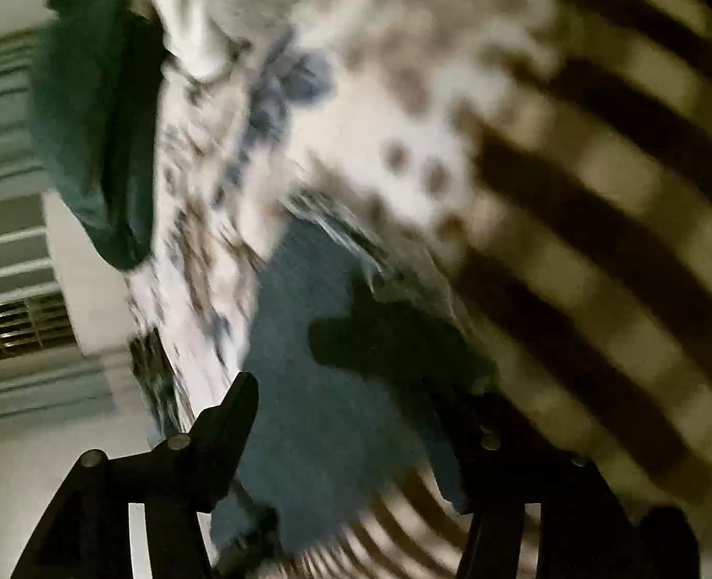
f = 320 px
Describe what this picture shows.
A black gripper hovers over a blue-grey piece of cloth with a frayed edge, lying on striped and floral fabrics, with a dark green item and a pale room in the background.
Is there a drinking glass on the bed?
No, there is no drinking glass in view.
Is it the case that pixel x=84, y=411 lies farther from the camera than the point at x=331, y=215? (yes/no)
yes
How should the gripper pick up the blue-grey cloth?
Pinch a raised fold gently and lift slowly.
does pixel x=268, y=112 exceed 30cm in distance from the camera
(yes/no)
no
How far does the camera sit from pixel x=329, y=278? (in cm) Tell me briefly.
About 14.2cm.
